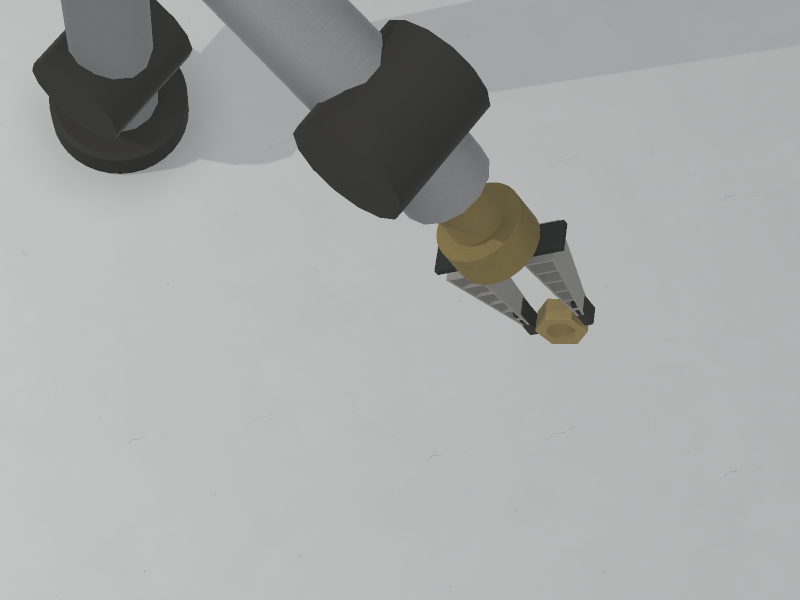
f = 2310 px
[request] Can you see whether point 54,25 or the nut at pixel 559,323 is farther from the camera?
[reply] point 54,25
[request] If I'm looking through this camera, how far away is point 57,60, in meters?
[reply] 1.76 m
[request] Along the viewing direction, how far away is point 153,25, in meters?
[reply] 1.77 m
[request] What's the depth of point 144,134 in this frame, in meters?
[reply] 1.85 m
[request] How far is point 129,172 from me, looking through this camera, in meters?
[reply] 1.87 m
